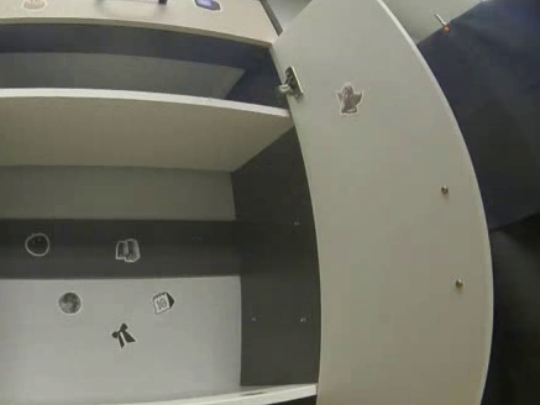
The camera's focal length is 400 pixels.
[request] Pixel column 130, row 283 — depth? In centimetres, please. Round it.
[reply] 63 centimetres
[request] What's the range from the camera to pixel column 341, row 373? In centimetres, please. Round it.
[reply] 45 centimetres
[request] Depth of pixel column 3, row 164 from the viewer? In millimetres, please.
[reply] 571 millimetres
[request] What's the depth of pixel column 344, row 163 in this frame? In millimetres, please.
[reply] 514 millimetres
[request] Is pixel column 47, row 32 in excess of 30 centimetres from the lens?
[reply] yep
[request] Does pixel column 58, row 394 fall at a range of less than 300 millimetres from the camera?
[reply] nope
